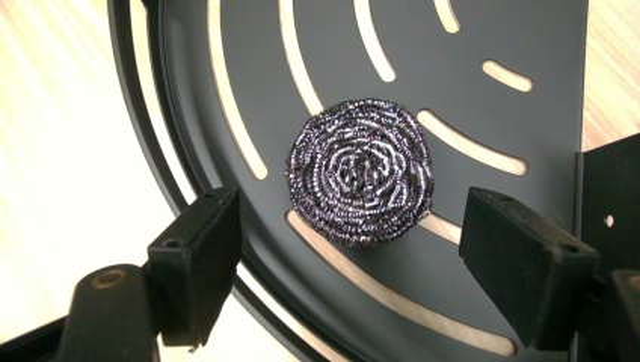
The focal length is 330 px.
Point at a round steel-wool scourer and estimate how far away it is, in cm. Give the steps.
Position in the image: (358, 162)
Endpoints: (344, 103), (375, 245)
Apparent span = sqrt((375 - 344)^2 + (245 - 103)^2) = 145 px
Physical span: about 5.6 cm
Distance = focal length * physical span / apparent span = 330 * 5.6 / 145 = 12.7 cm
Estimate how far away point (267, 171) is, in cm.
16.6
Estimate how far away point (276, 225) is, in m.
0.162
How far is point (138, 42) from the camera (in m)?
0.182
